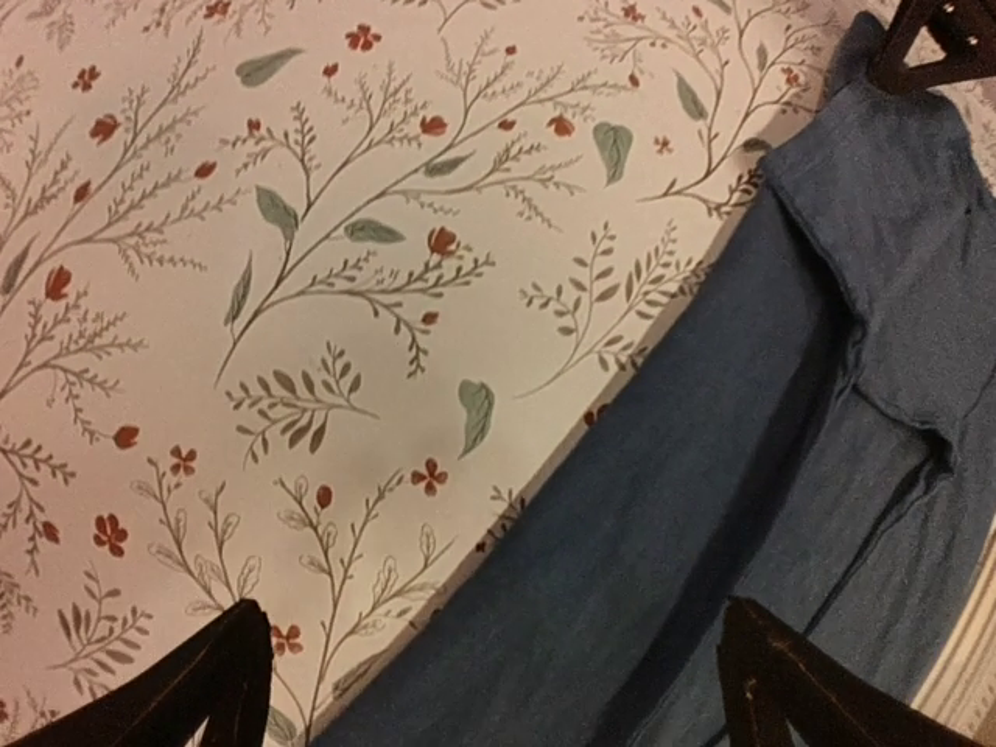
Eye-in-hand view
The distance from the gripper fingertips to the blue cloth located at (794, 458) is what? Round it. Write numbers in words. Seventeen centimetres.
